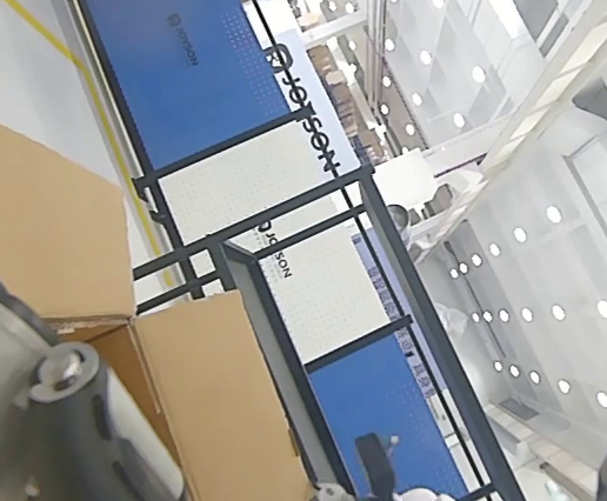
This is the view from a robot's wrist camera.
point <575, 164> vs point <82, 184>, which is further away -> Point <575, 164>.
Which has the lower depth value, point <162, 368> or point <402, 411>? -> Point <162, 368>.
Give me the range from the camera to point <511, 268>. -> 723 cm.
What distance is point <547, 455> from the camera at? -> 649 cm.
Estimate how far from the lens point <519, 161> is. -> 687 cm.
Give the 3D distance separating point <402, 411> and point <575, 164>. -> 432 cm.
Please determine how far apart point <82, 184> and point <511, 268> are. -> 738 cm.
